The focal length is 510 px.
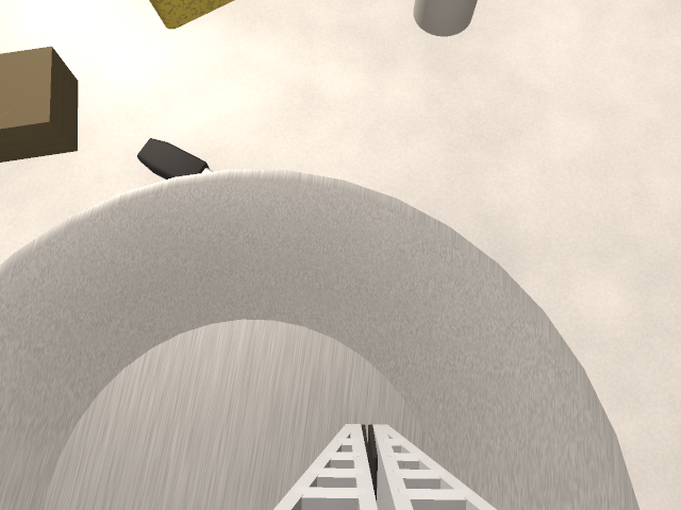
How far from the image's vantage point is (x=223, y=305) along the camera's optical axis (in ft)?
0.476

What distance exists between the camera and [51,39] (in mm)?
184

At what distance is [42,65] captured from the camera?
16.0 centimetres

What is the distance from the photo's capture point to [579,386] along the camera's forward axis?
0.123 metres

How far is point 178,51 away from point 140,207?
73mm

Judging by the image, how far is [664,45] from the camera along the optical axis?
0.181 m

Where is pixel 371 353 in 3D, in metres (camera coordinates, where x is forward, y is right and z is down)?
(0.142, 0.009, 0.027)

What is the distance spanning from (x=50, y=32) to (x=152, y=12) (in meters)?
0.038

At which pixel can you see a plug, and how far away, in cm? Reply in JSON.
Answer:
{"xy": [170, 160], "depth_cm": 16.1}

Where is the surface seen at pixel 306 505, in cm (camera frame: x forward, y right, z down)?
(8.8, -0.6, 4.3)

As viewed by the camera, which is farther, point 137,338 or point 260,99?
point 260,99

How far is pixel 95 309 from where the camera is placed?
0.139 m

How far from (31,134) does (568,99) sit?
175mm

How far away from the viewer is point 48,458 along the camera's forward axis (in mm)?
133

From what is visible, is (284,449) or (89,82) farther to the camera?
(89,82)

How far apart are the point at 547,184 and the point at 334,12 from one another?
98mm

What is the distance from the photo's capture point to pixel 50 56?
161 mm
